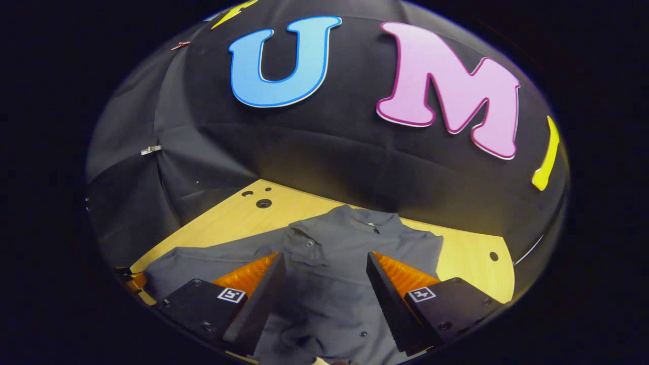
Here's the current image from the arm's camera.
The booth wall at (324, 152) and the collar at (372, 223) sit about 26.6 centimeters from each other.
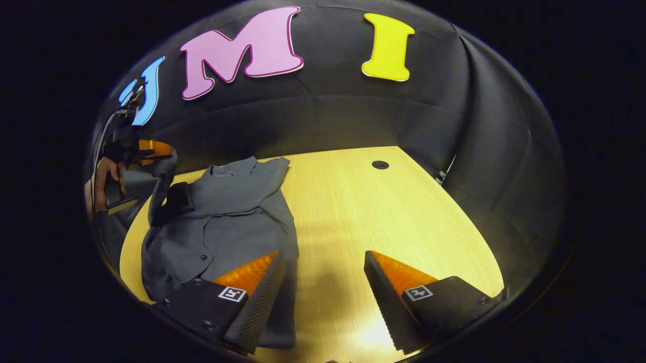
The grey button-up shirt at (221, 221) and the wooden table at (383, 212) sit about 35.9 centimeters from each other.
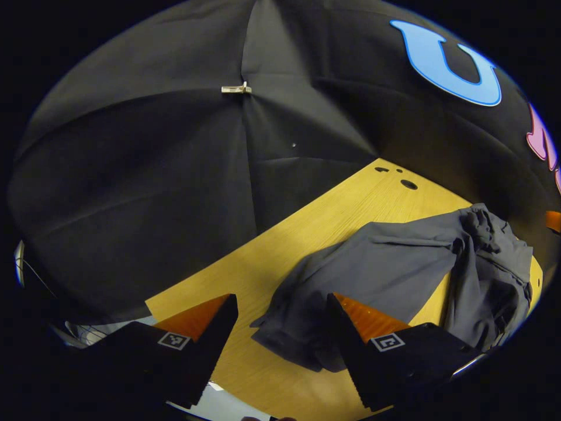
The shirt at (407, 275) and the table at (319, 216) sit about 17.7 centimeters from each other.
